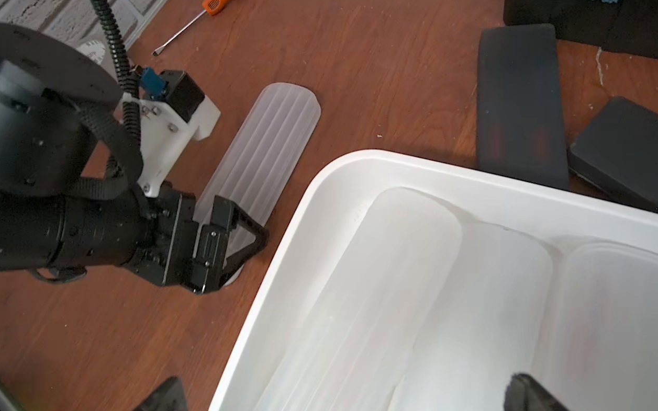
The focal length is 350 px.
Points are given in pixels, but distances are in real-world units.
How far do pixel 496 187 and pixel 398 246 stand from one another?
0.083m

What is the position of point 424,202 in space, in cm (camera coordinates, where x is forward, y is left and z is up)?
(27.7, -7.7, 0.3)

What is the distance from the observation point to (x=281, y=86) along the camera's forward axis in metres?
0.427

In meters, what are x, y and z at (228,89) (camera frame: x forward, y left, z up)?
(0.454, 0.126, 0.138)

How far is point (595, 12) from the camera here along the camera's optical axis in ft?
0.957

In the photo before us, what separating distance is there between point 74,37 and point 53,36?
0.030 meters

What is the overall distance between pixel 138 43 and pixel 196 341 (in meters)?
0.426

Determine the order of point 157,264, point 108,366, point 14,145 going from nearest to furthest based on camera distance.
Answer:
point 14,145 < point 157,264 < point 108,366

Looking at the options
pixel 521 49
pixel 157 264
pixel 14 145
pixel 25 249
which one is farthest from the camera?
pixel 521 49

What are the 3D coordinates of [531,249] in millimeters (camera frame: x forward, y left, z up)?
(252, -150, -30)

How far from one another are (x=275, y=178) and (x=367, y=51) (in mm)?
181

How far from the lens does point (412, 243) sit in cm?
27.3

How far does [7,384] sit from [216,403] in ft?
1.003

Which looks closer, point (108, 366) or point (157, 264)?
point (157, 264)

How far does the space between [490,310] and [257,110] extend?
12.59 inches

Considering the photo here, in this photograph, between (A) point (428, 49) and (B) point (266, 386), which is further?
(A) point (428, 49)

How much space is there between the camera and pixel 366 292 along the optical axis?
10.57 inches

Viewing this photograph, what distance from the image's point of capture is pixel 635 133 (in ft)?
0.888

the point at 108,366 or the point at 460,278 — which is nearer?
the point at 460,278

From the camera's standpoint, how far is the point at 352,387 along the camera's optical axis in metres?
0.251

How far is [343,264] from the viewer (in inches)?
11.07

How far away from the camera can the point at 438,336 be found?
26.0 centimetres

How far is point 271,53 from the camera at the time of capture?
0.459 meters
